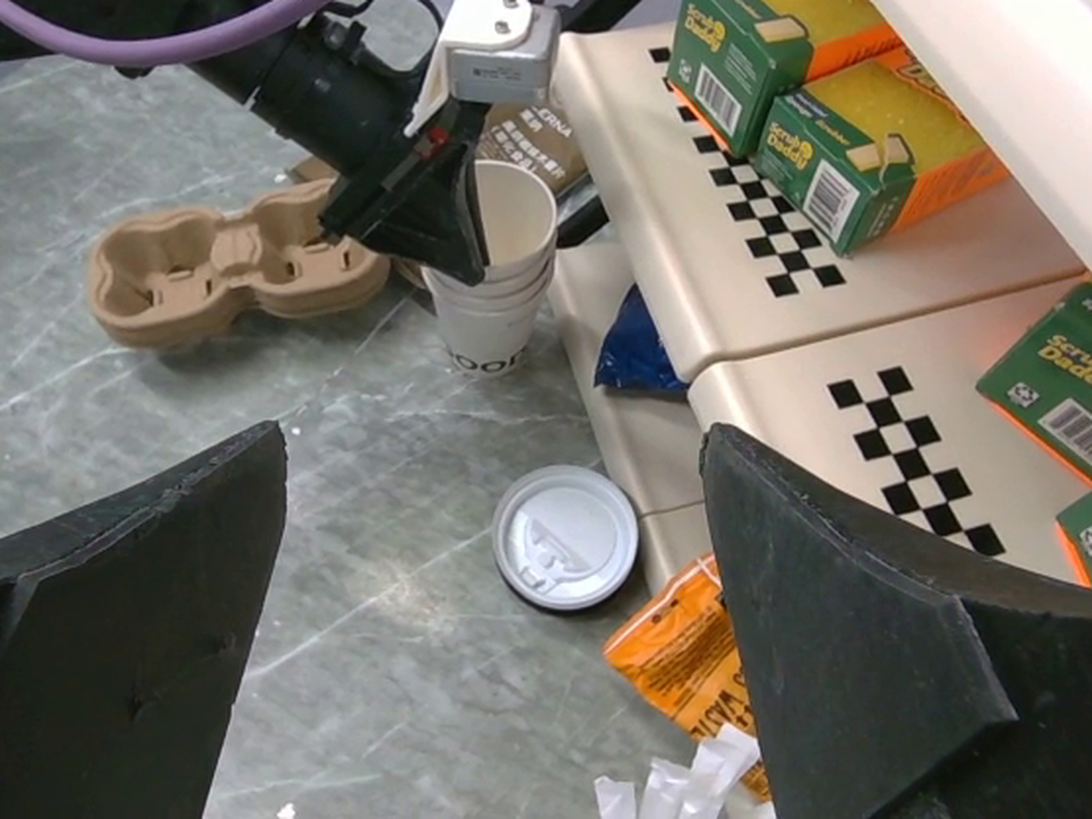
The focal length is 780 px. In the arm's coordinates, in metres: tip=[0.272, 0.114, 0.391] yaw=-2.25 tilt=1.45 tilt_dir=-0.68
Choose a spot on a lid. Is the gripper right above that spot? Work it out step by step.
Lid: pixel (562, 525)
Going straight down, the gripper lands at: (520, 712)
Offset right in the image ≈ 0.027 m
Offset up in the image ≈ 0.108 m
Image right, in the arm's axes = (cos(yaw), sin(yaw)) = (cos(-2.25), sin(-2.25)) = (-0.628, -0.778)
Image up, in the arm's axes = (-sin(yaw), cos(yaw)) = (0.778, -0.628)
Move = offset right × image right + offset up × image up = 0.027 × (-0.628, -0.778) + 0.108 × (0.778, -0.628) = (0.067, -0.089) m
Goal = tip + move = (0.272, 0.114) + (0.067, -0.089) = (0.339, 0.025) m
Distance to move = √(0.067² + (-0.089)²) = 0.111 m
Lined up (within 0.02 m)? 0.111 ≥ 0.02, so no
